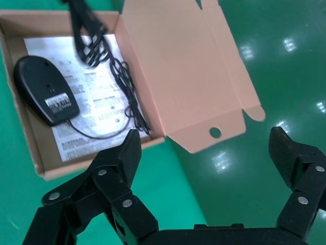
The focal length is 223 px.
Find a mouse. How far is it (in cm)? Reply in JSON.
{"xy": [44, 94], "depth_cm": 32.1}
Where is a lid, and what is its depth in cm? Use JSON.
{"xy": [205, 138], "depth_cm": 40.3}
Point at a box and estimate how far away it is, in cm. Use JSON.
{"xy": [4, 51], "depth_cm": 31.5}
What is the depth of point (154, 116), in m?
0.383
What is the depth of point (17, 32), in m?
0.347
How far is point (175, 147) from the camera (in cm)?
42.6
